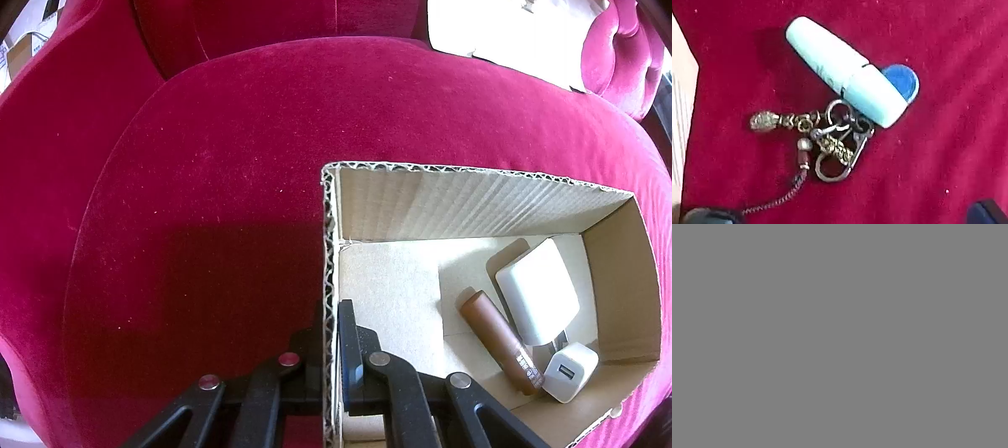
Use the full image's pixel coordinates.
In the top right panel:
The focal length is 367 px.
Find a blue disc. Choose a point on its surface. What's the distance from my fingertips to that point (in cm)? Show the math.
Where the fingertips would meet: at (821, 196), depth ≈ 12.9 cm
Blue disc: at (901, 83), depth ≈ 22.3 cm
Ahead = object depth - fingertip depth = 22.3 - 12.9 = 9.4 cm
Right of the fingertips ≈ 5.1 cm
Down from the fingertips ≈ -4.4 cm
Distance = sqrt(ahead^2 + right^2 + down^2) = sqrt(9.4^2 + 5.1^2 + (-4.4)^2) = 11.6 cm
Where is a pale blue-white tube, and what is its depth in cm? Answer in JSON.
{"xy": [848, 71], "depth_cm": 20.9}
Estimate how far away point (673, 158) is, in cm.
18.8
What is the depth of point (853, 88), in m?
0.206
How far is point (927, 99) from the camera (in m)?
0.224
